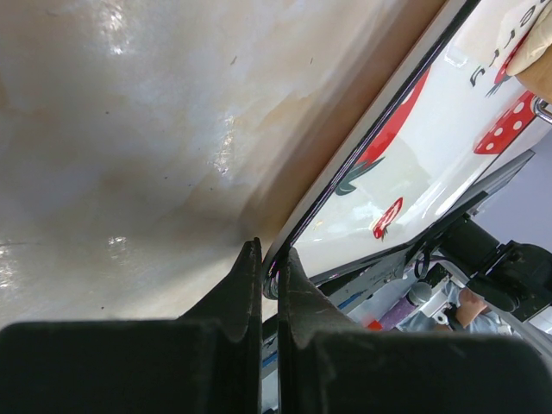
> How far back from the lens is the point at (447, 250) (cm)? Digits only.
51.1
> How far back from the lens is the point at (467, 251) (cm)? Digits only.
49.5
> How far back from the lens is the point at (367, 41) (cm)? Digits only.
11.0
> How far back from the lens is the point at (379, 80) (cm)? Digits only.
13.1
